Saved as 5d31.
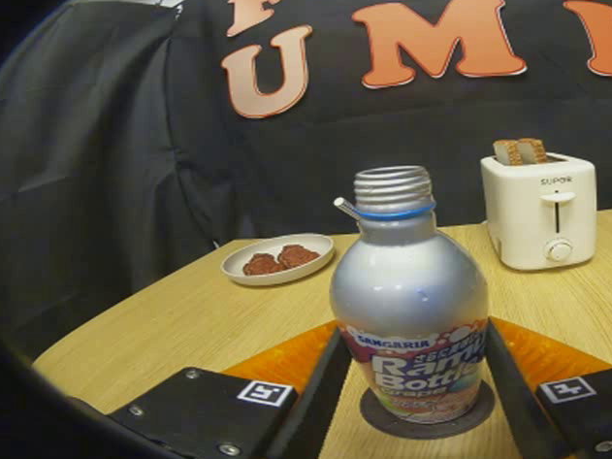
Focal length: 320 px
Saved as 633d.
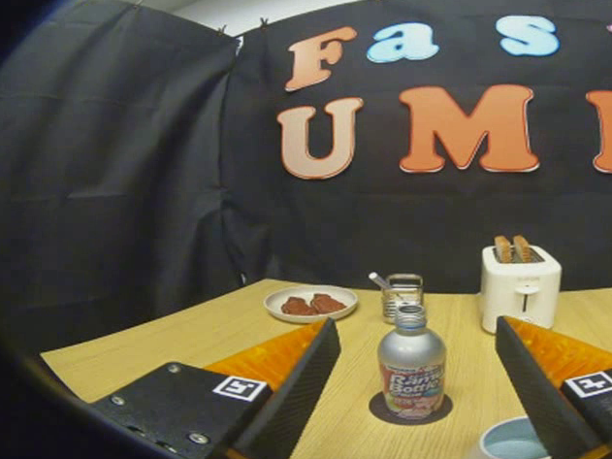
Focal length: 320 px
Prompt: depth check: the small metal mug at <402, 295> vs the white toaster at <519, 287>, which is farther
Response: It would be the small metal mug.

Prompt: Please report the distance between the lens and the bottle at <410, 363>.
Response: Around 11.0 inches.

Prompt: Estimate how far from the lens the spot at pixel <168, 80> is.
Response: It's 38.7 inches away.

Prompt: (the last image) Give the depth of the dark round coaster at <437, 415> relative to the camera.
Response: The camera is 11.6 inches from the dark round coaster at <437, 415>.

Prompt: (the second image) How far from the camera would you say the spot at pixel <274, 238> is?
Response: Close to 44.9 inches.

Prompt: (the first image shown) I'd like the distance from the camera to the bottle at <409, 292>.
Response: It's roughly 4.0 inches from the lens.

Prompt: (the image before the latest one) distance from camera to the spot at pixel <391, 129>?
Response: 26.9 inches from the camera.

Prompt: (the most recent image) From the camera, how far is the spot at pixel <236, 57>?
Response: Depth: 45.6 inches.

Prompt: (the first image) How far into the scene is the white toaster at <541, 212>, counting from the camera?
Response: I'd say 10.8 inches.

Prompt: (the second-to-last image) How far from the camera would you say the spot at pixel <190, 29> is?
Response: 33.3 inches from the camera.

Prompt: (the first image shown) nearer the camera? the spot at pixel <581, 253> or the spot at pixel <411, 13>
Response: The spot at pixel <581, 253>, by the look of it.

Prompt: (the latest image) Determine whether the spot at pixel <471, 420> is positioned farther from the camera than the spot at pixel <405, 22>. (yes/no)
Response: No.

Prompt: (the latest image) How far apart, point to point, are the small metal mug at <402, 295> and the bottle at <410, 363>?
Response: I get 15.0 inches.

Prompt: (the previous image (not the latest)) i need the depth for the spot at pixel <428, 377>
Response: I'd estimate 4.4 inches.

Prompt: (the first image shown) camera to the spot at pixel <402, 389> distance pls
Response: Around 4.7 inches.

